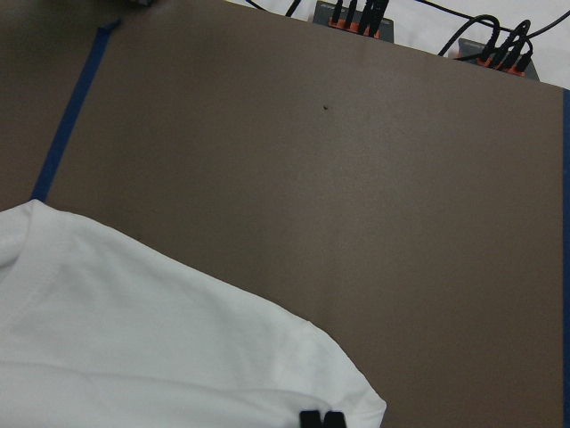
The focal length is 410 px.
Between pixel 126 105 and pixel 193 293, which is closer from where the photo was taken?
pixel 193 293

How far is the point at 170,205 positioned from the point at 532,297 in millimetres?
282

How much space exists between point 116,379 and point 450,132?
1.025 feet

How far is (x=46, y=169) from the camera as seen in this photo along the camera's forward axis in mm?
292

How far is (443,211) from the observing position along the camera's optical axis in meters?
0.326

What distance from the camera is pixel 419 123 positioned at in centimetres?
34.7

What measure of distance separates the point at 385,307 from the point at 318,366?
65mm

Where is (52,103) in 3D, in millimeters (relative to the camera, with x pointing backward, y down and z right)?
(-307, -81, -174)

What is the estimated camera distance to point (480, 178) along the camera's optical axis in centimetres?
34.0

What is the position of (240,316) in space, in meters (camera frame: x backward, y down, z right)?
(-0.281, 0.071, -0.031)

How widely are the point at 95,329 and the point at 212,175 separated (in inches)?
5.15

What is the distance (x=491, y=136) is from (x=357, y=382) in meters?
0.233

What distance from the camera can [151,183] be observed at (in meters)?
0.300

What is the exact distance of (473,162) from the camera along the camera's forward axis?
1.125 feet

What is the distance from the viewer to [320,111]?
0.337 metres

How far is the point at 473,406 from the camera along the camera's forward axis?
28.6 cm

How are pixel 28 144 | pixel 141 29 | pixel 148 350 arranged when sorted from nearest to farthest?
1. pixel 148 350
2. pixel 28 144
3. pixel 141 29

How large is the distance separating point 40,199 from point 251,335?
0.174 meters

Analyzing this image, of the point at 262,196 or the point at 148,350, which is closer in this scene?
the point at 148,350

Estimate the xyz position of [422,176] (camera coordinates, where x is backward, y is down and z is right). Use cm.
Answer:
(-33.3, -3.0, 11.0)

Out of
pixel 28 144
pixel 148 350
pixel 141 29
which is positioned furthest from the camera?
pixel 141 29

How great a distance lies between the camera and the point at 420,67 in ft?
1.192

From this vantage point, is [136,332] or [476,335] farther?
[476,335]
